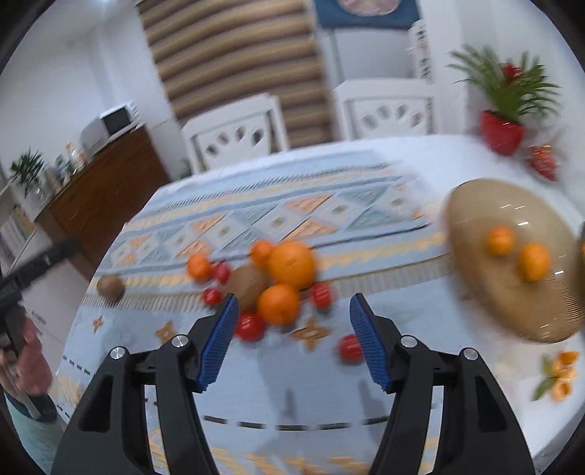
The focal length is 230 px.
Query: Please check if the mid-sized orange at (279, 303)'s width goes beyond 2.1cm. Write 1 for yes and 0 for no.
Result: 1
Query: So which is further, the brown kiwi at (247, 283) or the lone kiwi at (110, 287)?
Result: It would be the lone kiwi.
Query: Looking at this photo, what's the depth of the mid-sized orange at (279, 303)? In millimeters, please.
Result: Around 222mm.
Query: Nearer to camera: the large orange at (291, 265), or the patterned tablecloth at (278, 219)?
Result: The large orange, it seems.
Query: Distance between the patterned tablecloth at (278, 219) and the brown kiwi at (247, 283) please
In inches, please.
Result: Roughly 6.1in.
